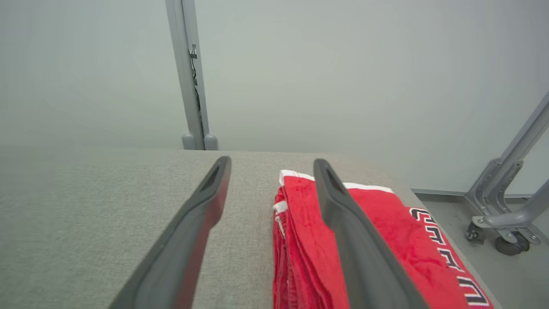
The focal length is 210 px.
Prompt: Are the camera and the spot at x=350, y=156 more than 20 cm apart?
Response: yes

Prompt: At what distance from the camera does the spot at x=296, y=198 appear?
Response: around 18.9 cm

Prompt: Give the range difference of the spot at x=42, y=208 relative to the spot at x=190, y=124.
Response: around -41.4 cm

